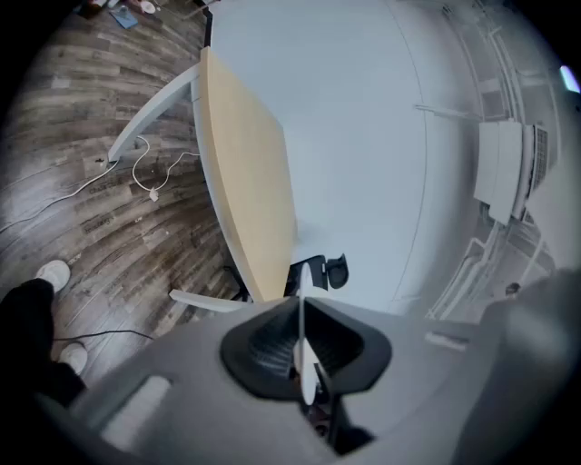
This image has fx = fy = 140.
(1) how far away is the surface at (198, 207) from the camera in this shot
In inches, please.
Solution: 40.7
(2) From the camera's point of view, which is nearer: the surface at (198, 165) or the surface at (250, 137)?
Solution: surface at (250, 137)
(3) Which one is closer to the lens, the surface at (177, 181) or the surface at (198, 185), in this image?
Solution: surface at (177, 181)
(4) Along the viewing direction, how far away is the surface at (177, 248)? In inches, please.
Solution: 32.0
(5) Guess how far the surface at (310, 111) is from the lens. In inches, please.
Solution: 36.1
